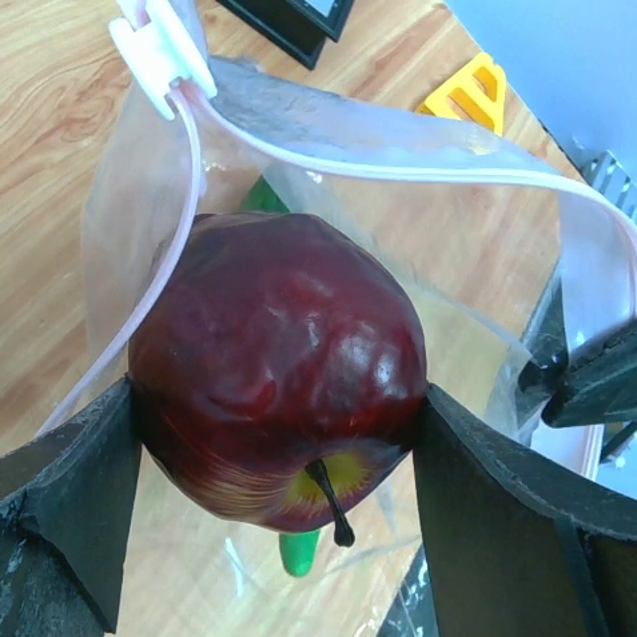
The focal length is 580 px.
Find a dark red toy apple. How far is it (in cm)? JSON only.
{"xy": [278, 350], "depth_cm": 11.1}
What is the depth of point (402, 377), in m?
0.119
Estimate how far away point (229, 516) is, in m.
0.128
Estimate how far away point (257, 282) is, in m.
0.115
